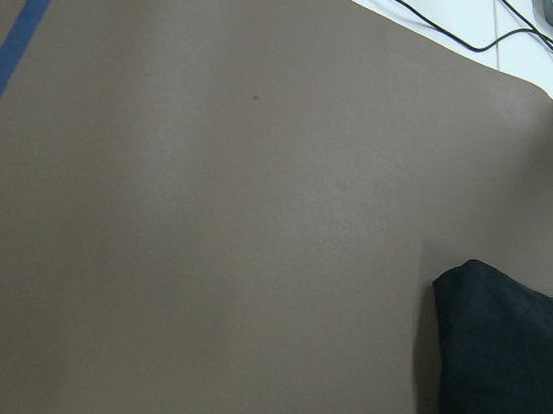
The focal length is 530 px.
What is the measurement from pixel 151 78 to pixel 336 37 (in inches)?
5.27

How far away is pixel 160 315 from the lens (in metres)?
0.239

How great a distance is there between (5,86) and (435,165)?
0.812 feet

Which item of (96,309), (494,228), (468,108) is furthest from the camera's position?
(468,108)

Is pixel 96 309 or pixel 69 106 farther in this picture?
pixel 69 106

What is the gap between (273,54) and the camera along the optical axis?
33.1 cm

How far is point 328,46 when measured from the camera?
353mm

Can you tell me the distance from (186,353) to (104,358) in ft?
0.111

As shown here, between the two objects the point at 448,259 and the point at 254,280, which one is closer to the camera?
the point at 254,280

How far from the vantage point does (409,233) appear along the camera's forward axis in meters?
0.314

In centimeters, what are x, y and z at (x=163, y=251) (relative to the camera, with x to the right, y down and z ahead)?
(-5.3, 2.1, 25.2)

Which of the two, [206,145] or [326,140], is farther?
[326,140]

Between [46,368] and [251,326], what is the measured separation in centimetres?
8.8

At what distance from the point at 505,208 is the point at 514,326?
98 millimetres

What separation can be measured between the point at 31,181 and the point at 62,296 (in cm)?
5.5

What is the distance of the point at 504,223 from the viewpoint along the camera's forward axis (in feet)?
1.144

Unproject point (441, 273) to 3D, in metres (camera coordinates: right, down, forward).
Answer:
(0.098, 0.040, 0.311)

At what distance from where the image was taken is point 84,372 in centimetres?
21.8

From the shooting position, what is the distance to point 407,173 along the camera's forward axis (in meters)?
0.333

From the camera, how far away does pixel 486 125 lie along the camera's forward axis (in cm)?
38.2

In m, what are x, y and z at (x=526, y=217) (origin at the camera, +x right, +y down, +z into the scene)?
(0.172, 0.007, 0.358)

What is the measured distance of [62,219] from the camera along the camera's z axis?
9.50 inches

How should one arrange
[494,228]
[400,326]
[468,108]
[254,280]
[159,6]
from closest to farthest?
[254,280]
[400,326]
[159,6]
[494,228]
[468,108]
